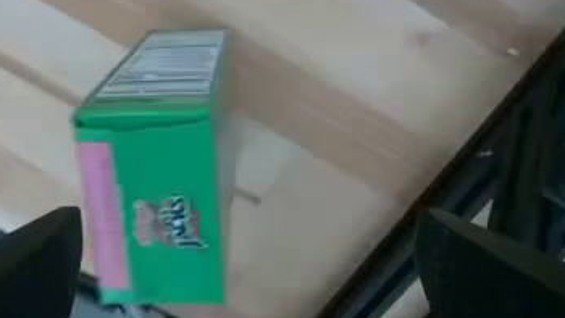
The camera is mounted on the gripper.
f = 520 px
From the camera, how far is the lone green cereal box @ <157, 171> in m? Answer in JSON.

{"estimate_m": 0.154}

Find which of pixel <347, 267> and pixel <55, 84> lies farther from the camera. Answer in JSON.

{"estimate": "pixel <347, 267>"}

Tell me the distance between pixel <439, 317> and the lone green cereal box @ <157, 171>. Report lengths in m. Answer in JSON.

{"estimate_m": 0.088}

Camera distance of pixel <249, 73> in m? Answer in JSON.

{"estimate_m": 0.269}

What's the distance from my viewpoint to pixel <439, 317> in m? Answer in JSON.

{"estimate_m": 0.104}

